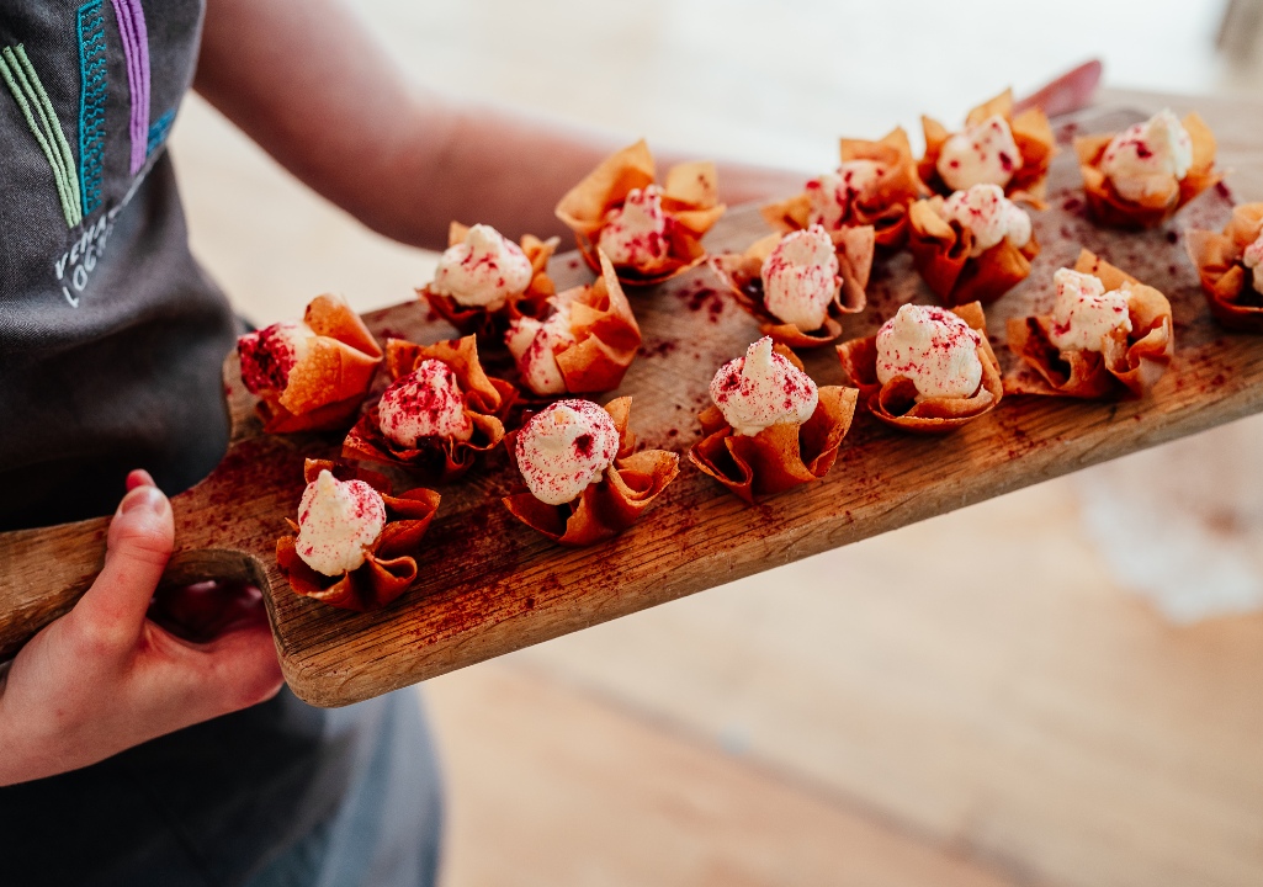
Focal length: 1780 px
the rectangular wooden platter at pixel (784, 529) z distance from camera: 25.7 inches.
the filo pastry cup at pixel (600, 493)/the surface at (269, 81) closer to camera: The filo pastry cup at pixel (600, 493).
proximity winner the swirl of cream at pixel (338, 524) vs the surface at (300, 81): The swirl of cream at pixel (338, 524).
line length the filo pastry cup at pixel (600, 493) to the rectangular wooden platter at pixel (784, 529): 2.7 inches.
